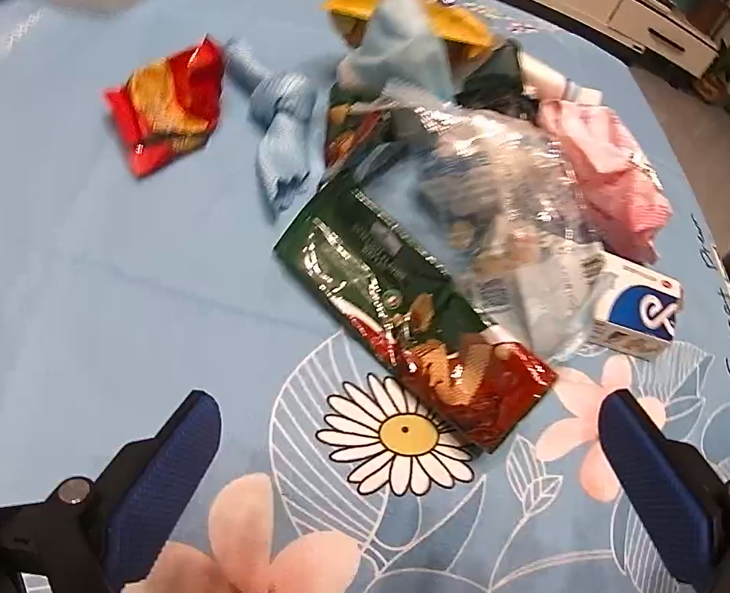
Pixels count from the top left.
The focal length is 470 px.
So how far away from us is the blue flowered tablecloth at (11, 308) in this picture? Tell me briefly.

Close to 175 millimeters.

Please tell me the depth of the blue cloth at (283, 127) as seen from the camera. Tell me briefly.

Around 252 millimeters.

Quick check: how far is the blue cloth at (283, 127) from the white-and-blue box at (639, 308)? Answer in a sentence.

My estimate is 230 millimeters.

Which is closer to where the photo was taken from, the green-and-red snack bag at (412, 315) or the white-and-blue box at (639, 308)? Tell me briefly.

The green-and-red snack bag, it seems.

Given 100 millimeters, is the red chip bag at (162, 103) nearer the camera than that?

No

The spot at (125, 512): less than 40 millimeters from camera?

No

How far is the red chip bag at (162, 103) to the spot at (581, 130)? Answer in a sentence.

They're about 257 millimeters apart.

Is the gap between the camera and the spot at (32, 116) smaller than 600 millimeters?

Yes

